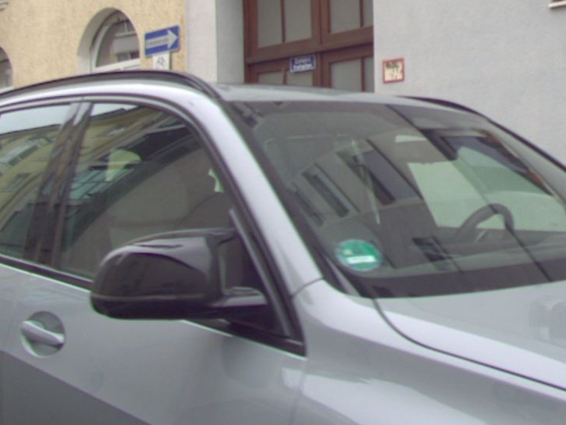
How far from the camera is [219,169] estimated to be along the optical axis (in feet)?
8.49

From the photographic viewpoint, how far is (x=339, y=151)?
188cm

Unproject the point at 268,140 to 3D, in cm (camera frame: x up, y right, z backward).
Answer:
(16, -3, -181)

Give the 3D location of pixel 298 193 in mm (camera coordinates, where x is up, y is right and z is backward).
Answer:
(75, 59, -3027)

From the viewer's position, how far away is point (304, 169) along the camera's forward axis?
2874 mm

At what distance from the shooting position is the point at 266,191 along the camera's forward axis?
9.27 ft

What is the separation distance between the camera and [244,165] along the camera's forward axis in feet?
8.76

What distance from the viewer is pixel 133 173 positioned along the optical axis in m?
2.61

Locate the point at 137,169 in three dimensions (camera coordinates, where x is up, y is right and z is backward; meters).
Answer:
(0.14, -0.47, -2.64)

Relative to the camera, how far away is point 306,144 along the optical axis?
182 centimetres

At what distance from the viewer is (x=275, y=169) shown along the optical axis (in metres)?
2.77

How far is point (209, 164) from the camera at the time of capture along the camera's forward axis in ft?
8.13
